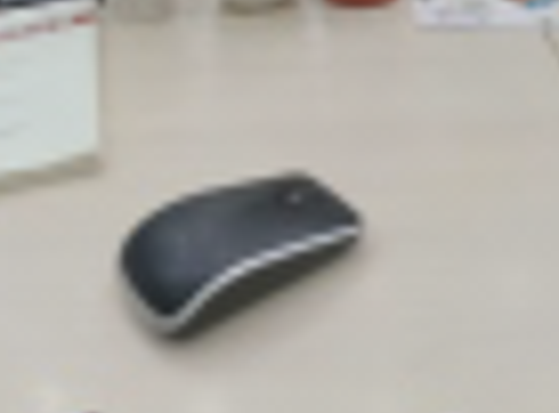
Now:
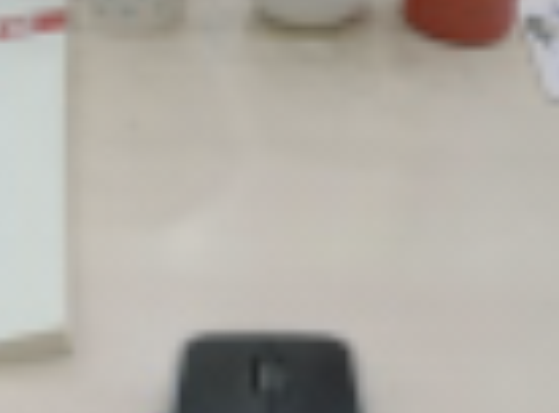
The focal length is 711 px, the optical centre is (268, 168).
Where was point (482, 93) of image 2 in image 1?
[372, 30]
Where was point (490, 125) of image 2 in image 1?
[374, 46]
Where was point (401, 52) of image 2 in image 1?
[320, 15]
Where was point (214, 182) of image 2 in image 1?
[191, 88]
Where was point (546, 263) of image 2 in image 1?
[399, 108]
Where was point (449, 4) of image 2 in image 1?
out of view
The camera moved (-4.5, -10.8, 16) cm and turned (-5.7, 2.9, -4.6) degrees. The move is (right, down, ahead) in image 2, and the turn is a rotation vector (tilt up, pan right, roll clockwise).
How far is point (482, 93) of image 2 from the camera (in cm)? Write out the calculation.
Same point in image 1: (372, 30)
Lens distortion: too large to triangulate
Estimated depth ~ 33.7 cm
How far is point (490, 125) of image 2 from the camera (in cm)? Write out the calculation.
Same point in image 1: (374, 46)
Lens distortion: too large to triangulate
Estimated depth ~ 31.8 cm
